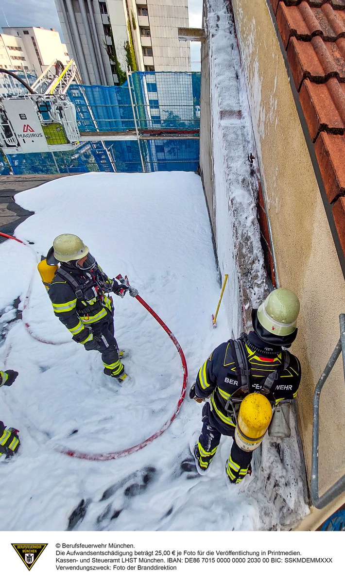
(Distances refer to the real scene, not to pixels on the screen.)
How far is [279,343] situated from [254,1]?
11.7ft

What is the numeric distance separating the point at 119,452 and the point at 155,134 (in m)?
12.1

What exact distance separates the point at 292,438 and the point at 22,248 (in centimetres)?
576

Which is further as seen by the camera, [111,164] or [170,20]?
[170,20]

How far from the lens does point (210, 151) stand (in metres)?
5.41

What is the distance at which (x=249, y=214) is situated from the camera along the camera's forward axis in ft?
9.50

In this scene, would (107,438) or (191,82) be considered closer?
(107,438)

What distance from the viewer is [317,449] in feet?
4.34

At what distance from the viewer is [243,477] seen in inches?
92.2

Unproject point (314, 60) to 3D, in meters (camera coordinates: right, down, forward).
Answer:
(0.84, -1.37, 1.62)

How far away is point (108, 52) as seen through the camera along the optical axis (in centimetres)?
1952

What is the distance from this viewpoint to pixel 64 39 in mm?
19562

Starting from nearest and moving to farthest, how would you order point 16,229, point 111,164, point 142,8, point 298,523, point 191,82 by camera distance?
point 298,523, point 16,229, point 191,82, point 111,164, point 142,8

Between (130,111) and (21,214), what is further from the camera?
(130,111)

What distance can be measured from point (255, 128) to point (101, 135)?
10513mm

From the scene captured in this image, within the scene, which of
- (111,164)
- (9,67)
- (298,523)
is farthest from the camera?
(9,67)

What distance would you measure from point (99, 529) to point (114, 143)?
42.7ft

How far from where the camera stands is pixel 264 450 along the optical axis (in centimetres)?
211

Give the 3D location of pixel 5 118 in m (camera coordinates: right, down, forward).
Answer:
(-5.91, -6.15, 9.73)

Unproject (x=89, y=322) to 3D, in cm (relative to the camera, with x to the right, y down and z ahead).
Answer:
(-95, 35, 314)

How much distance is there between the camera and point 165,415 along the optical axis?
122 inches

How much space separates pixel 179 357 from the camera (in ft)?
12.2

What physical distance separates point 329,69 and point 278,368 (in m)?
1.77
